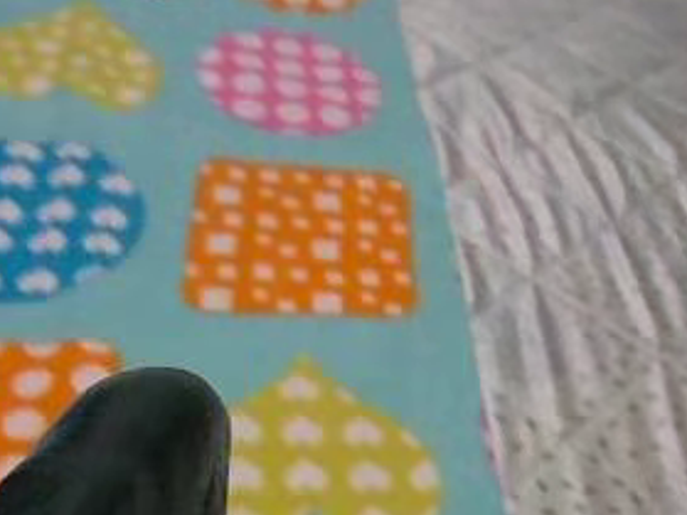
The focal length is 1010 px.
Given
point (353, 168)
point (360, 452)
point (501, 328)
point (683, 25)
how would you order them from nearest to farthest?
point (360, 452) → point (501, 328) → point (353, 168) → point (683, 25)

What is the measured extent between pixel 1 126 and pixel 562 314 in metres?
0.374

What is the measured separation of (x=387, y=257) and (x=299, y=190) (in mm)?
81

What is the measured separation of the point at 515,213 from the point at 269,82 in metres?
0.209

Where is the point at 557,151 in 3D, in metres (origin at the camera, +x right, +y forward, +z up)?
(0.164, 0.761, 0.080)

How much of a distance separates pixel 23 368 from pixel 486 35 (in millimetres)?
511

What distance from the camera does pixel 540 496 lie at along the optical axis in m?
0.510

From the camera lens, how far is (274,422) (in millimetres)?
524

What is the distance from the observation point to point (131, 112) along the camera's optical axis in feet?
2.336

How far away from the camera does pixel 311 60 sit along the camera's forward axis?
79.8 cm

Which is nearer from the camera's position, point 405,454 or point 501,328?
point 405,454

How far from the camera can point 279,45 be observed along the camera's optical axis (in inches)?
31.80

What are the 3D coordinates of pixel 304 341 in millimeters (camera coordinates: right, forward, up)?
(-21, 573, -48)

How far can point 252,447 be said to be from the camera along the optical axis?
1.677 feet

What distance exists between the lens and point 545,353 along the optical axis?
0.593m

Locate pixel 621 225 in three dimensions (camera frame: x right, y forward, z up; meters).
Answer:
(0.199, 0.701, 0.023)

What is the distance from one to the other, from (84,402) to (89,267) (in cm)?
51.7

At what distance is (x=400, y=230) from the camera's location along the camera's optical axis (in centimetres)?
66.1

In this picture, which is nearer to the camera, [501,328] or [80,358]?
[80,358]

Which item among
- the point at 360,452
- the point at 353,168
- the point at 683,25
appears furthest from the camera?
the point at 683,25

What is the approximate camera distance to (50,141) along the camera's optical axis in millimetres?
675

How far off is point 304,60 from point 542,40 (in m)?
0.226
